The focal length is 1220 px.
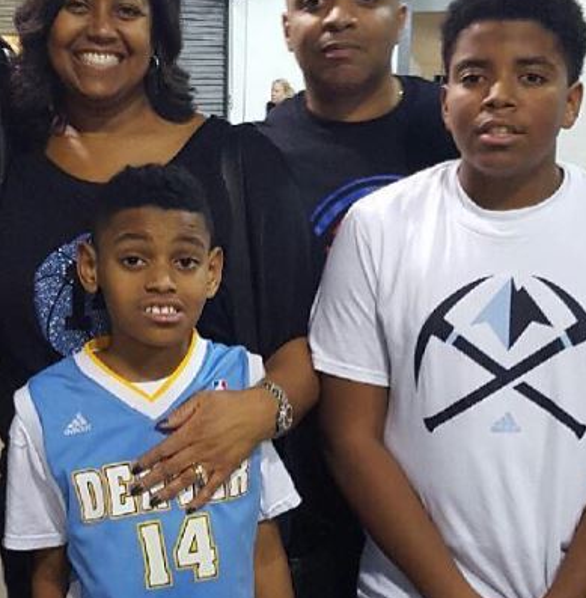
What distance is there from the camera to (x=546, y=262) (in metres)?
1.55

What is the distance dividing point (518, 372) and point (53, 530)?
0.61 metres

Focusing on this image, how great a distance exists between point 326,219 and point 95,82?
1.41 feet

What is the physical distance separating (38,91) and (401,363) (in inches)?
24.2

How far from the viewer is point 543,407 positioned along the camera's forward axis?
5.03ft

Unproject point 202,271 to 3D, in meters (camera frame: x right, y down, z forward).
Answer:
(-0.11, -0.03, 1.53)

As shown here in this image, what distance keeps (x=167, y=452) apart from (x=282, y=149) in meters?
0.70

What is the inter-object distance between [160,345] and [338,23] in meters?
0.74

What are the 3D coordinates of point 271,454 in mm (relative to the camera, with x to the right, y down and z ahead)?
(-28, 205, 1597)

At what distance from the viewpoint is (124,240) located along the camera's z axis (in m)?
1.49

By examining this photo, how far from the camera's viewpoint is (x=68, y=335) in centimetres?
160

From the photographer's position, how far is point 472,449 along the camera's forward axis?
154 cm

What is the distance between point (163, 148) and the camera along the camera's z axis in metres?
1.69

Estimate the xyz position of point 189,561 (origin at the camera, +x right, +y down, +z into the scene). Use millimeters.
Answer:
(-125, 315, 1442)

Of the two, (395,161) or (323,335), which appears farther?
(395,161)

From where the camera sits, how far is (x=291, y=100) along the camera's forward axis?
2089 mm

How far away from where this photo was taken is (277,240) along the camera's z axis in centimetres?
168

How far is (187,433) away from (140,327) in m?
0.14

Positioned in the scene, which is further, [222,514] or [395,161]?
[395,161]

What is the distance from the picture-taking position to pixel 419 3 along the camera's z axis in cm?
1676

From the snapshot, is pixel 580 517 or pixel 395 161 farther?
pixel 395 161
